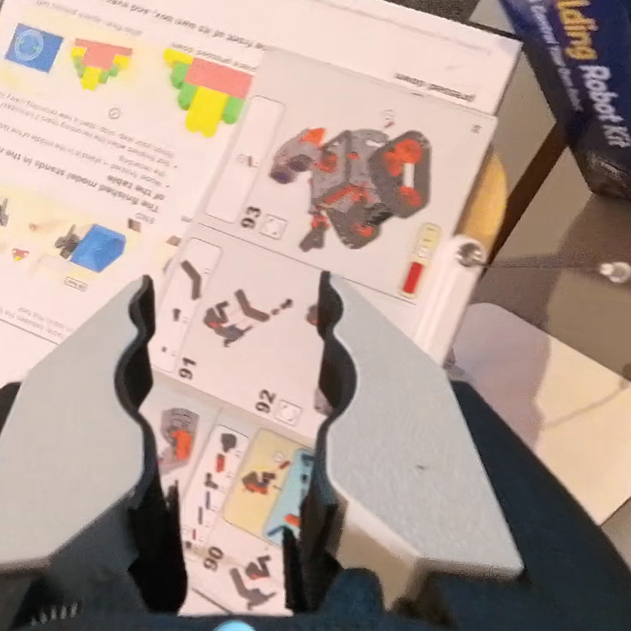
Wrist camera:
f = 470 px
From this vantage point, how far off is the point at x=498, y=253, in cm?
42.7 centimetres

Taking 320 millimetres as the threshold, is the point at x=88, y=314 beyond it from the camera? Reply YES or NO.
NO

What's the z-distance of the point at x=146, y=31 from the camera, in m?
0.255 metres

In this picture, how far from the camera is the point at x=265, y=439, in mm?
225 millimetres

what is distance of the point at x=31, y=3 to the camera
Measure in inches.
10.0 inches

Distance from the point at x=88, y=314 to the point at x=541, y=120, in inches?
16.1 inches

